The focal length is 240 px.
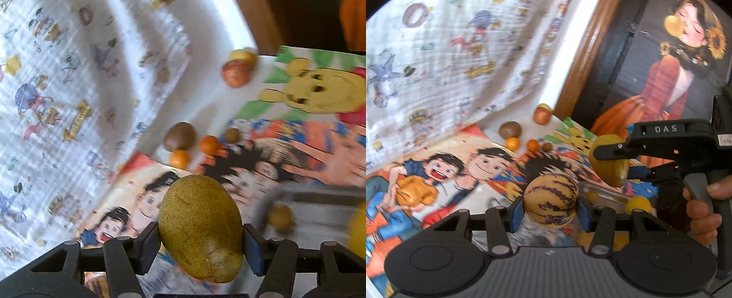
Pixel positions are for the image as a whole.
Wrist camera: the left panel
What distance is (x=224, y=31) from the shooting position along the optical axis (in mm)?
550

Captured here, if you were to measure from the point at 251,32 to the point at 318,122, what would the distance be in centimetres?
32.4

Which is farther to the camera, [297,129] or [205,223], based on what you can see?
[297,129]

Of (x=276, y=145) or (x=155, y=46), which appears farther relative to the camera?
(x=155, y=46)

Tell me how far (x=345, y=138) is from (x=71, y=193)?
41.6 cm

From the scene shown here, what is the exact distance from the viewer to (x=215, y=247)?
10.9cm

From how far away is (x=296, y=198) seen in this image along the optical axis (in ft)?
0.824

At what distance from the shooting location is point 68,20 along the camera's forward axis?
310 millimetres

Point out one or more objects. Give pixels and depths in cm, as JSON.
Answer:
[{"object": "reddish apple", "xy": [235, 73], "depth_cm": 48.3}, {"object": "picture-covered worktop", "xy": [343, 154], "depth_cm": 24.5}, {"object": "green-yellow pear", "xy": [201, 232], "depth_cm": 11.1}, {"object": "white cloth", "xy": [37, 76], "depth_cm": 30.3}, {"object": "brown kiwi", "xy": [181, 138], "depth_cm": 41.6}, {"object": "small brownish fruit", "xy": [280, 218], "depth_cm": 23.1}]

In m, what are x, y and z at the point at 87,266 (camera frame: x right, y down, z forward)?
(-0.040, 0.046, 0.084)

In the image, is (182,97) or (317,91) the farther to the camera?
(182,97)

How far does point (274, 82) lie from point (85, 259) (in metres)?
0.467

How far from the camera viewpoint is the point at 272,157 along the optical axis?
32.2 cm

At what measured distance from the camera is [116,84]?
15.94 inches

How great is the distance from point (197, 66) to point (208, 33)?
0.299ft

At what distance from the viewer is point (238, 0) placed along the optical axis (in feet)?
1.502

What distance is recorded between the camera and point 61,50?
1.030ft

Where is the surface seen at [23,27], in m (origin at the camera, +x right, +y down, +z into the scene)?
(-0.240, -0.185, 0.268)
